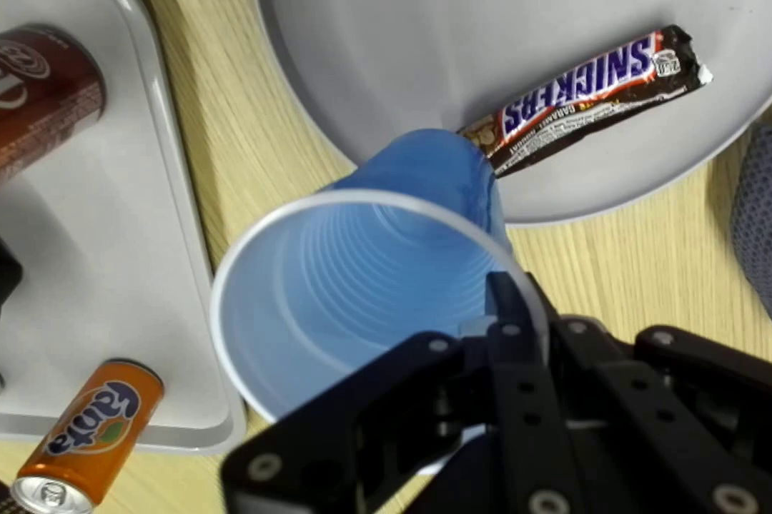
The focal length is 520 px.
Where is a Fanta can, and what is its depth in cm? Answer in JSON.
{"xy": [96, 429], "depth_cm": 37.1}
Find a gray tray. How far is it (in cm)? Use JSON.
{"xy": [114, 213], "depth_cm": 34.1}
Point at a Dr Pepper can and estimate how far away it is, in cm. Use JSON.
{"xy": [21, 106], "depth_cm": 23.2}
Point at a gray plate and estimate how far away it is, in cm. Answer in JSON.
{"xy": [386, 71], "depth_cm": 27.6}
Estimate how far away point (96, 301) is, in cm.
38.8
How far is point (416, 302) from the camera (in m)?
0.22
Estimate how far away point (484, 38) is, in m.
0.26
